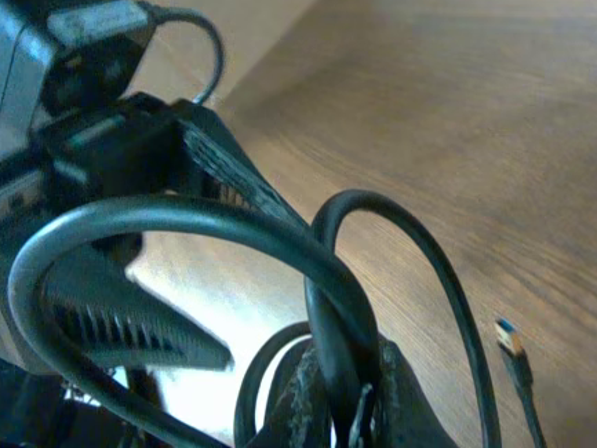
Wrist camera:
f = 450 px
1. Could you tell me how long the label @ (x=84, y=25) is in the real world in mm? Answer in JSON.
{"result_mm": 31}
